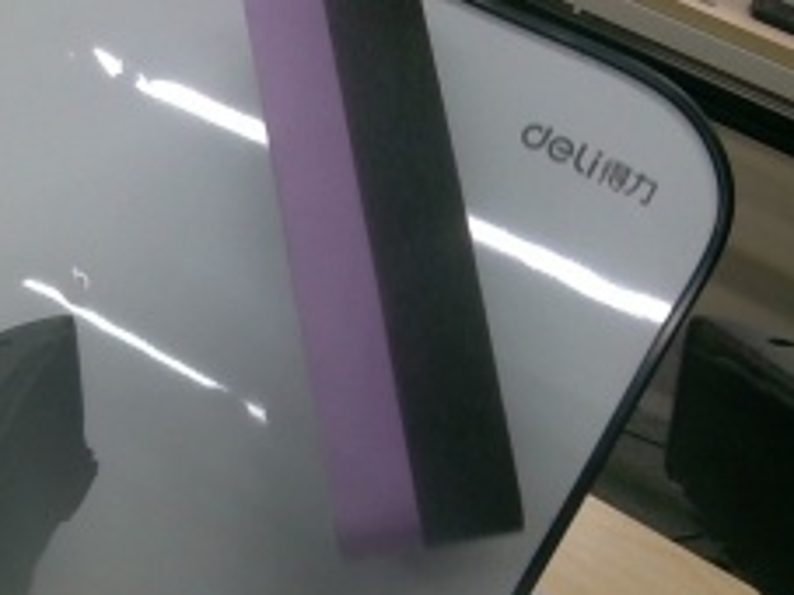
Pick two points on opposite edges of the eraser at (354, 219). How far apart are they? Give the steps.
Actual size ≈ 2.7 cm
Edges: (286, 231), (458, 201)
Apparent size = sqrt((458 - 286)^2 + (231 - 201)^2) = 175 px
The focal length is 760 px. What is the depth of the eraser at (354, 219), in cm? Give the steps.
Distance = focal length * actual size / apparent size = 760 * 2.7 / 175 = 11.7 cm
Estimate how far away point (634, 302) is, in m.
0.154
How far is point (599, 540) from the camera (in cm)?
41.3
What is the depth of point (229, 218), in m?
0.171
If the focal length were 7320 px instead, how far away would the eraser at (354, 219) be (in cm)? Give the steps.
Distance = focal length * actual size / apparent size = 7320 * 2.7 / 175 = 112.9 cm
